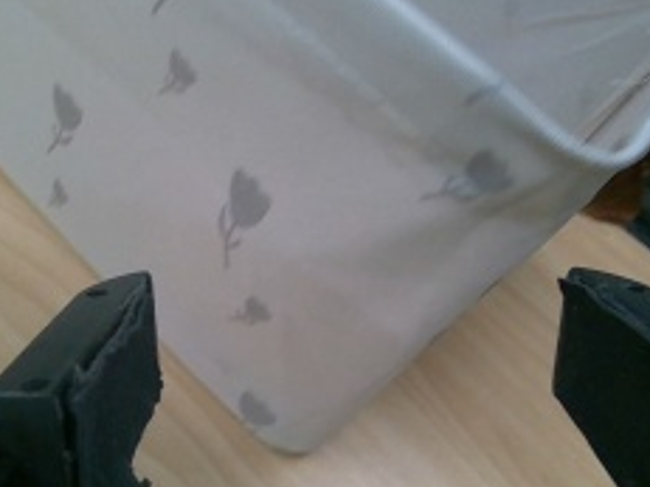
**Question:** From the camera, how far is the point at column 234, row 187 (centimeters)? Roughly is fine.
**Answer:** Around 20 cm.

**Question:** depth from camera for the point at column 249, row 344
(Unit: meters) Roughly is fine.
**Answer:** Around 0.23 m.

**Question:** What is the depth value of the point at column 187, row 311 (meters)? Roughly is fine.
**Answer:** Around 0.25 m.

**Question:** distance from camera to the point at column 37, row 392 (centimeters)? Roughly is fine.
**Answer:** Around 6 cm.

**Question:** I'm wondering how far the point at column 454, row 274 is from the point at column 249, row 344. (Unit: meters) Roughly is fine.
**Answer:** Around 0.10 m.

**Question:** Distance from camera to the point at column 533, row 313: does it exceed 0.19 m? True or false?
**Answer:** True.

